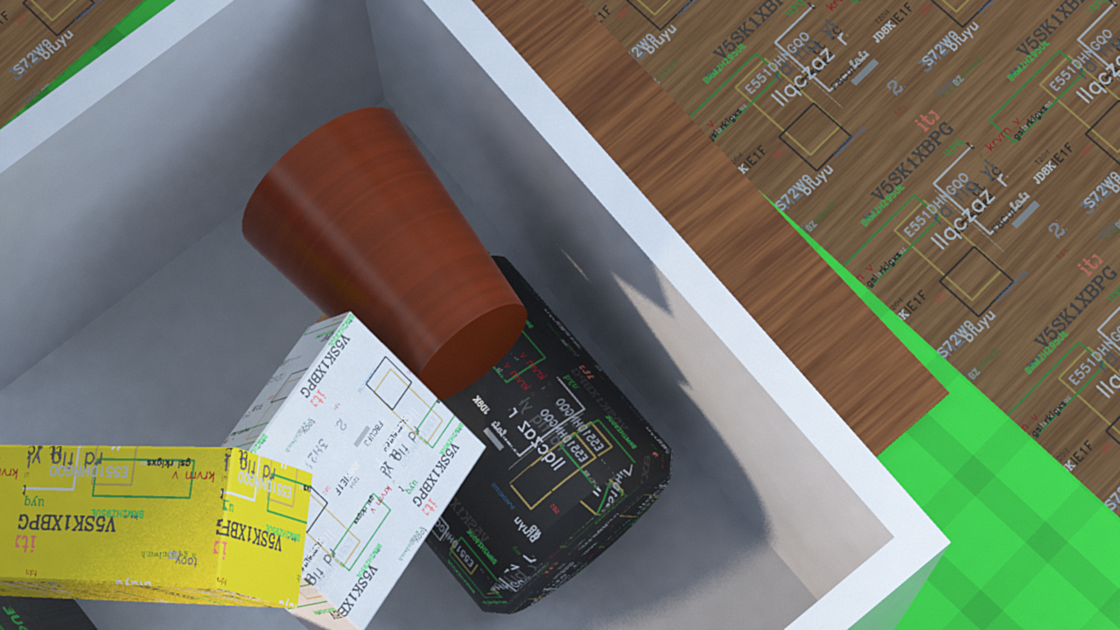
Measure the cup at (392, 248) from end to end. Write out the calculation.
Actual size ~ 10.1 cm
Edge pixels: (292, 148), (501, 358)
Size in pixels = sqrt((501 - 292)**2 + (358 - 148)**2) = 296 px
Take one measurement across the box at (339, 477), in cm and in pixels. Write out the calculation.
Actual size ~ 7.1 cm
Edge pixels: (248, 410), (424, 540)
Size in pixels = sqrt((424 - 248)**2 + (540 - 410)**2) = 219 px
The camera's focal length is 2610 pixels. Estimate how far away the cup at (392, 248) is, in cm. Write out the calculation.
Depth = focal length * actual size / size in pixels = 2610 * 10.1 / 296 = 89.1 cm
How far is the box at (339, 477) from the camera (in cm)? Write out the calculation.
Depth = focal length * actual size / size in pixels = 2610 * 7.1 / 219 = 84.6 cm
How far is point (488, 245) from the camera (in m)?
1.017
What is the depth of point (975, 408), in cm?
100.1
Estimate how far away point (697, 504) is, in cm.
98.7
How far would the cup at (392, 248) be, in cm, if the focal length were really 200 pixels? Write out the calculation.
Depth = focal length * actual size / size in pixels = 200 * 10.1 / 296 = 6.8 cm
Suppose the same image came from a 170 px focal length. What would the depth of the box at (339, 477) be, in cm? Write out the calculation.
Depth = focal length * actual size / size in pixels = 170 * 7.1 / 219 = 5.5 cm
